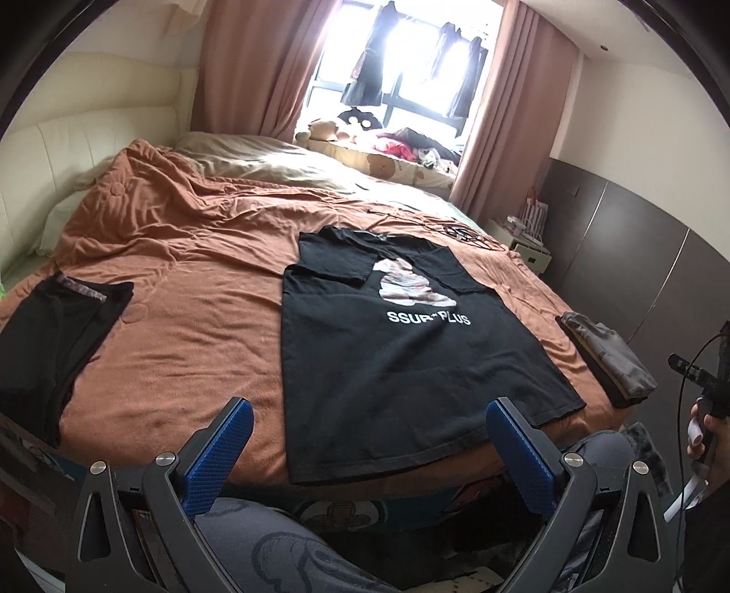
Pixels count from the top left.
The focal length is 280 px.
Q1. Can you tell me which is farther away, point (453, 291) or point (533, 446)? Tell me briefly.
A1. The more distant is point (453, 291).

Q2. distance camera point (361, 399)
Tell me briefly.
A2. 0.346 m, roughly.

Q3. How far into the scene is point (481, 418), counting from the camera? Tell me briefly.
A3. It's 0.357 m away.

Q4. distance from camera to point (304, 363)? Tell me briefly.
A4. Close to 0.374 m.

Q5. Estimate how far from the lens point (195, 460) is. Tell me briefly.
A5. Its depth is about 0.067 m.

Q6. Depth estimate for point (344, 295), please. Tell me briefly.
A6. The depth is 0.538 m.

Q7. Measure point (195, 460) to point (533, 446), straight line. Tell me briefly.
A7. Best guess: 0.108 m.

Q8. Distance, point (453, 291) to point (481, 418)? Tell me briefly.
A8. approx 0.387 m

